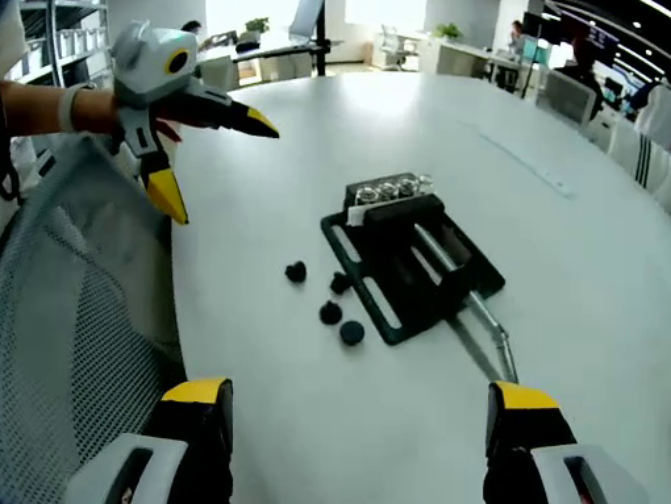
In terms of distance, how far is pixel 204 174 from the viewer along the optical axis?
374 millimetres

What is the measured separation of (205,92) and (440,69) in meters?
4.214

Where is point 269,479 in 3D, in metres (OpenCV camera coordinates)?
(-0.048, 0.152, 0.138)

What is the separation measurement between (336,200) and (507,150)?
0.386 m

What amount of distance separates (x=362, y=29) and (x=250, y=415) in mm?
5370

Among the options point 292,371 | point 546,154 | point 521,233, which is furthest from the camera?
point 546,154

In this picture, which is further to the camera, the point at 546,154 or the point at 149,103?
the point at 546,154

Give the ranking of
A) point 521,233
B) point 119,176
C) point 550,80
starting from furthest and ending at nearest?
1. point 550,80
2. point 521,233
3. point 119,176

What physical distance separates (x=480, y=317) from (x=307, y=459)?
0.160 meters

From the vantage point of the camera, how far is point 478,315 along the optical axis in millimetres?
184

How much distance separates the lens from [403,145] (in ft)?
1.410

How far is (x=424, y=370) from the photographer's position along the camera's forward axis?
0.191m

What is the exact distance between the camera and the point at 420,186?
264 mm

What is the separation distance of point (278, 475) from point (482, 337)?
0.632 ft

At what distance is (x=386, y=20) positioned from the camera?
362.7cm

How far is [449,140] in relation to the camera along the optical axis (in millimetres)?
459

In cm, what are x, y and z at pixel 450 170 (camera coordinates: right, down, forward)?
(17.1, -12.3, 38.1)

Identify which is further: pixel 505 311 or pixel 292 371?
pixel 505 311

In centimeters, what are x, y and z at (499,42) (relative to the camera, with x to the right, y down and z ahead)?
(273.5, -364.3, 317.3)

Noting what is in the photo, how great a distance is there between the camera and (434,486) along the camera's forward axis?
13.1cm

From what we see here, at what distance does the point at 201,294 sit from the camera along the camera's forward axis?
23.7 cm

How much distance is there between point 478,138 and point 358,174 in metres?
0.306
